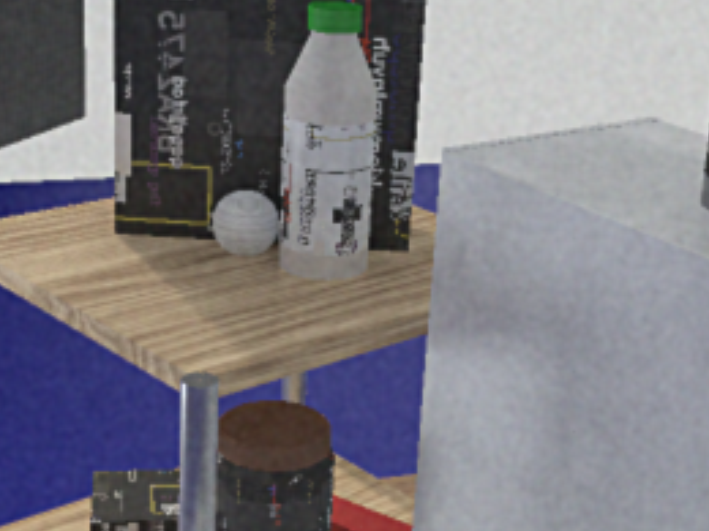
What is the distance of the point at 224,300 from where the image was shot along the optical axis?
33.01 inches

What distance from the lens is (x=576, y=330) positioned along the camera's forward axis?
2.300 ft

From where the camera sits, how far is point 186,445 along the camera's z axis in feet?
2.437

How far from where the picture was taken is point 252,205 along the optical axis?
887mm

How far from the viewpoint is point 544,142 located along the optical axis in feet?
2.583
